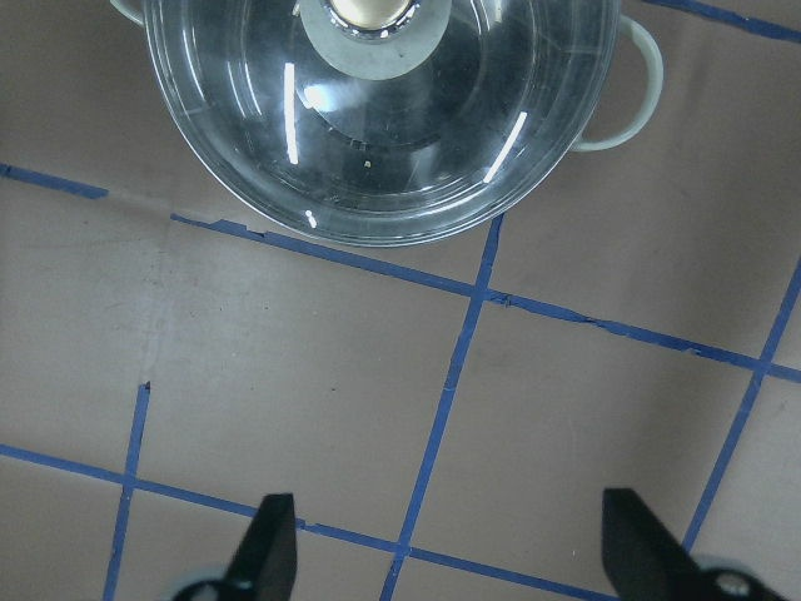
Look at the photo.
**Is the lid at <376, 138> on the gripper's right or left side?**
Should be left.

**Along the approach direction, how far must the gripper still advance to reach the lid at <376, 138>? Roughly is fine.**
Estimated 26 cm.

